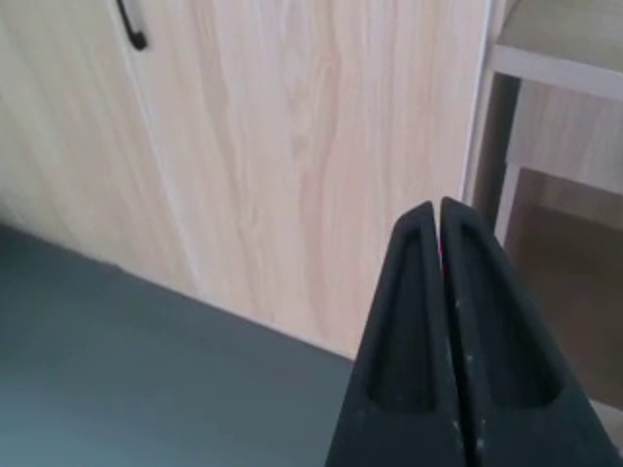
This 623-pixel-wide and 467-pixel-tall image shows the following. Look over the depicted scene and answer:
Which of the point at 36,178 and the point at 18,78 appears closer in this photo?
the point at 18,78

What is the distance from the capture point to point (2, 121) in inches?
36.91

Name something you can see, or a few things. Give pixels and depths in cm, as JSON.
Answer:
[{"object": "grey floor", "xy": [102, 415], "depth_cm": 97.9}, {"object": "cabinet", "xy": [316, 65], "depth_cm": 60.8}]

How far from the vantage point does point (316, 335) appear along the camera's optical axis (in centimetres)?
94.0

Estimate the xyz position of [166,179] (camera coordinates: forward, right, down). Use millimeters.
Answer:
(845, -178, -67)

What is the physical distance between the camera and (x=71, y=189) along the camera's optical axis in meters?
0.98

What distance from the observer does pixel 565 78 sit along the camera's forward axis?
501 millimetres

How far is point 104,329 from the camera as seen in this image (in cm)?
106.8

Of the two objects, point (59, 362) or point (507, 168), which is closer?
point (507, 168)

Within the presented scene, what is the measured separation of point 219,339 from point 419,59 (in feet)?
2.05

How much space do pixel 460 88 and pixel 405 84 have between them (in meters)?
0.05

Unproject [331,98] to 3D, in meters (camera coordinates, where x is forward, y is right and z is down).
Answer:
(0.626, 0.022, -0.129)

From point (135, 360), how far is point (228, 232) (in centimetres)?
30.4

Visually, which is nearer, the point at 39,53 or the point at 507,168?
the point at 507,168

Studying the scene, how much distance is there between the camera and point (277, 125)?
68.5 cm

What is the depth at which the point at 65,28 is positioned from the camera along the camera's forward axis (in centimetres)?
73.8

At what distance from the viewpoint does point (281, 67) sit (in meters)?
0.63

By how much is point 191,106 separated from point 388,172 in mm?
230
